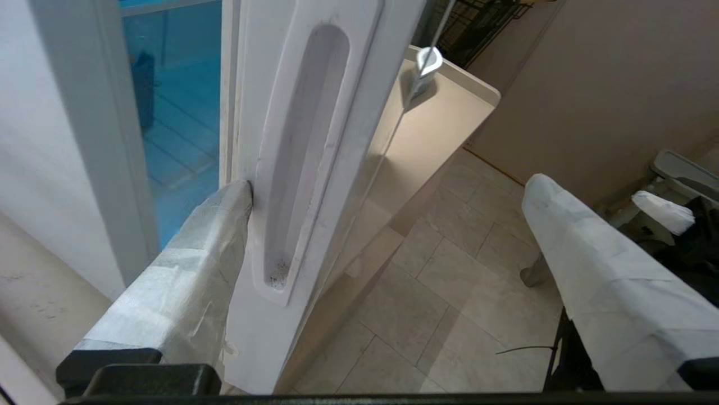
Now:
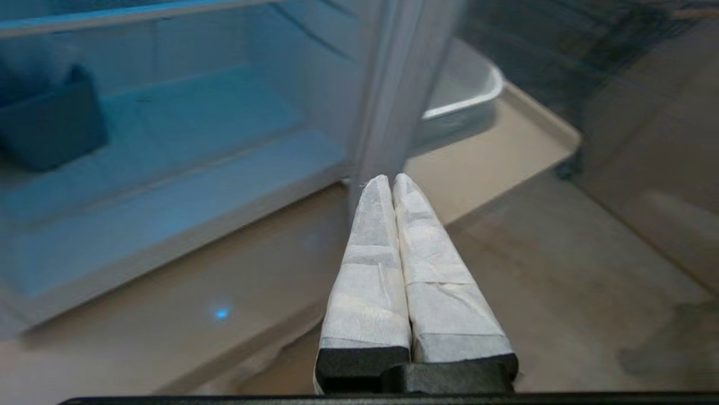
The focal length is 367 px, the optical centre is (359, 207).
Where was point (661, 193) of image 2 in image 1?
[526, 141]
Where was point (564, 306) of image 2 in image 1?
[476, 246]
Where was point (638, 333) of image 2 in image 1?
[530, 255]
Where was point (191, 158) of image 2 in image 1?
[212, 142]
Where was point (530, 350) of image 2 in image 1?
[460, 289]
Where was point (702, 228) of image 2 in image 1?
[556, 163]
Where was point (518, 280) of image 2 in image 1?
[437, 234]
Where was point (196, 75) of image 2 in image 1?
[176, 63]
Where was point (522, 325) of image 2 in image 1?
[449, 270]
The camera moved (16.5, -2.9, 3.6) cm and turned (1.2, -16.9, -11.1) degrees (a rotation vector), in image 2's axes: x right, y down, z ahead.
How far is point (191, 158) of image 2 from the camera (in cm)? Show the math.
Match in image 1: (212, 142)
Lens distortion: small
Corrected for the turn = (212, 142) rotated by (-1.2, 16.9, 11.1) degrees = (340, 139)
Parallax in x = 340 - 191 = 149 px
Pixels from centre = 340 - 359 = -19 px
Depth = (focal length * move right - pixels from centre * move ahead) / parallax = (367 * 16.5 - (-19) * 3.6) / 149 = (6055.5 - (-68.4)) / 149 = 6123.9 / 149 = 41.1 cm
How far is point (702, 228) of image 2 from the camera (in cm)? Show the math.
Match in image 1: (556, 163)
Lens distortion: small
Corrected for the turn = (556, 163) rotated by (-1.2, 16.9, 11.1) degrees = (732, 221)
Parallax in x = 732 - 702 = 30 px
Pixels from centre = 732 - 359 = 373 px
Depth = (focal length * move right - pixels from centre * move ahead) / parallax = (367 * 16.5 - 373 * 3.6) / 30 = (6055.5 - 1342.8) / 30 = 4712.7 / 30 = 157.1 cm
